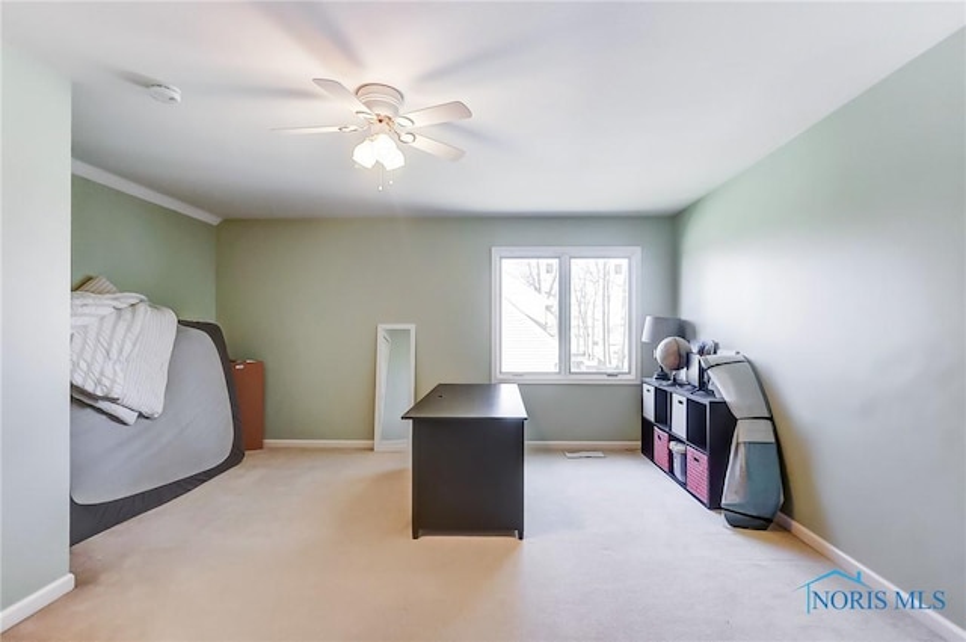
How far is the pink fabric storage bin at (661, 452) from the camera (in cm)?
391.3
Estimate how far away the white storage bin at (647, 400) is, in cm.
428.1
